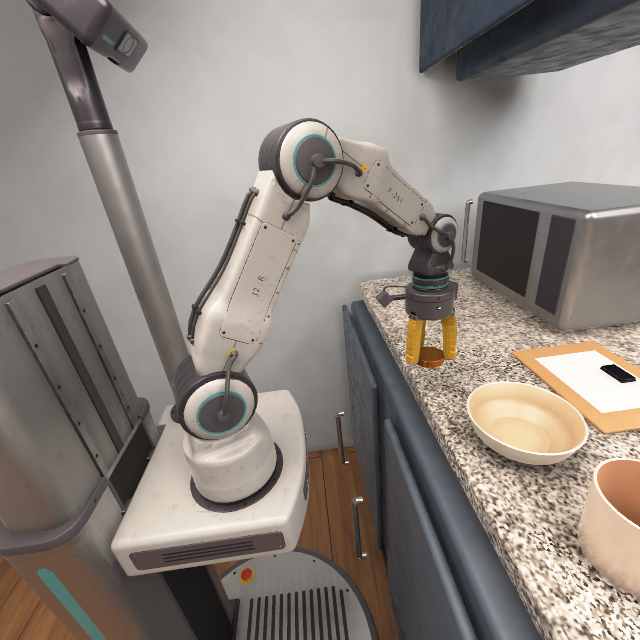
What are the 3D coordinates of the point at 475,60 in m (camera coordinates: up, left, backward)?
(0.693, -0.416, -0.894)

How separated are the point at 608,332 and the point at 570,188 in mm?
460

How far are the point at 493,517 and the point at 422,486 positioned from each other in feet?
0.589

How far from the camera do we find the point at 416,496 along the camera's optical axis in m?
0.612

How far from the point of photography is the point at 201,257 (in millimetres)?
1286

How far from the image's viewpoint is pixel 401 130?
3.793 ft

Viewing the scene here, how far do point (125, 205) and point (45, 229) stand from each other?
97.8 cm

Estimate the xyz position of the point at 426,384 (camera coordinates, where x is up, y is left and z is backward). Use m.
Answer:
(-0.139, -0.230, -0.722)

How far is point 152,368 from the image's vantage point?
1.478 meters

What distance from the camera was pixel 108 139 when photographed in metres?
0.480

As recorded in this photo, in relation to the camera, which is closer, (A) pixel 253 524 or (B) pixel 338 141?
(B) pixel 338 141

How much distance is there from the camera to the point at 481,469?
1.717ft

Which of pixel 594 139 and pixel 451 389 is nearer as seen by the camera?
pixel 451 389

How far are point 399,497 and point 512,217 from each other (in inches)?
32.10

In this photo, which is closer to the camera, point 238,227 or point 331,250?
point 238,227

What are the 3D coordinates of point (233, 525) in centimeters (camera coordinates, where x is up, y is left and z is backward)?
(-29.1, 12.3, -47.4)

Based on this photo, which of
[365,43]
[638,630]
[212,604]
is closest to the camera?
[638,630]

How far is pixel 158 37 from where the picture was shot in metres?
0.996

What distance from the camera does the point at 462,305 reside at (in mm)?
1048

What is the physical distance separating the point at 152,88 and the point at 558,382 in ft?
4.490

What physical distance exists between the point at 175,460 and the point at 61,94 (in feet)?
3.867

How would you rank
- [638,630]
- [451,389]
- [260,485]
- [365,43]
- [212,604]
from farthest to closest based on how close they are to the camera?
[365,43] → [212,604] → [451,389] → [260,485] → [638,630]

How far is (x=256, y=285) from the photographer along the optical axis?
1.412 feet
